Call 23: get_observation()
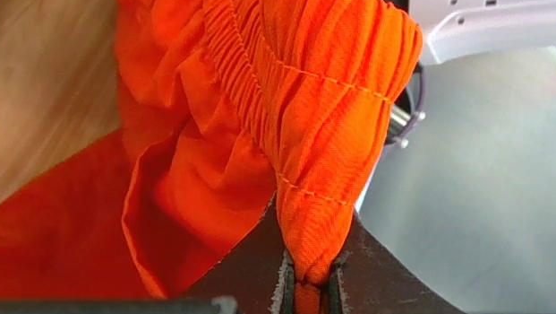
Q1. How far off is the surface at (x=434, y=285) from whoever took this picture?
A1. 61.6 cm

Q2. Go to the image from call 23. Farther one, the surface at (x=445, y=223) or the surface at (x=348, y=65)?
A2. The surface at (x=445, y=223)

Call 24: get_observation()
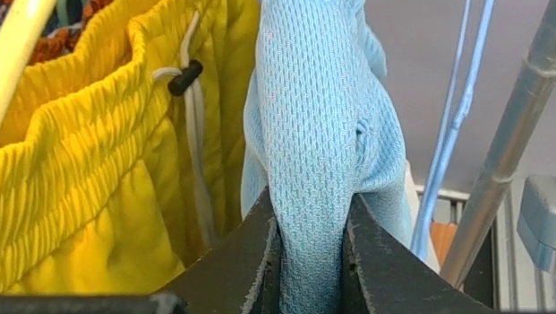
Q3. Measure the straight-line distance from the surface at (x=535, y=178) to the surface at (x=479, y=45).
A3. 36.2 cm

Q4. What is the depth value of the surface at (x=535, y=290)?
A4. 62.6 cm

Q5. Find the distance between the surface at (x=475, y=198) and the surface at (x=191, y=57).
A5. 25.0 cm

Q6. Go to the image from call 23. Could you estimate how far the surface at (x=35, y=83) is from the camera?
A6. 48.9 cm

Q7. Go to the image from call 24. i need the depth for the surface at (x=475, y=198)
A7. 43.0 cm

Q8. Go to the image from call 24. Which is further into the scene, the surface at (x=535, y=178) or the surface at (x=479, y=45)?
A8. The surface at (x=479, y=45)

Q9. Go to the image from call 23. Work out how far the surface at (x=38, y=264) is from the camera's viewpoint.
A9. 45.4 cm

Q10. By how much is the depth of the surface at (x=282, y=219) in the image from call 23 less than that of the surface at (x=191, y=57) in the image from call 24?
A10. 19.0 cm

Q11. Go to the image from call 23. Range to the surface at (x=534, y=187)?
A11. 71.1 cm

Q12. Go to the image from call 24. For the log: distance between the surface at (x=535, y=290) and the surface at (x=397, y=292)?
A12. 62.0 cm

